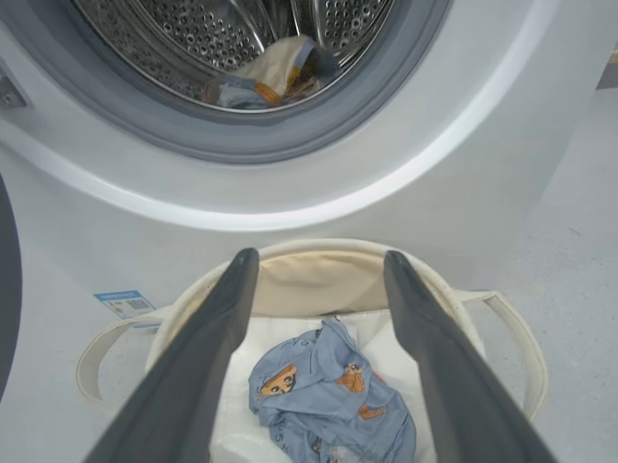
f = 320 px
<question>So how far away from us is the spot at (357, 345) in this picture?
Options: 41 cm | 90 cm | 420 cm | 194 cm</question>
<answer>41 cm</answer>
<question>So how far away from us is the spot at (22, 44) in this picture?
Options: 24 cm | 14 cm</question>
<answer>24 cm</answer>
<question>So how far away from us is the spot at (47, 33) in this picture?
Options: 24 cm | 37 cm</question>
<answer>24 cm</answer>
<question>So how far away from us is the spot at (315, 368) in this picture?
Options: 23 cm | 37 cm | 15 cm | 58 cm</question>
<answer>37 cm</answer>
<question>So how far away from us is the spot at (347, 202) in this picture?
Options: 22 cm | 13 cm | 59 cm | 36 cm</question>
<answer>36 cm</answer>
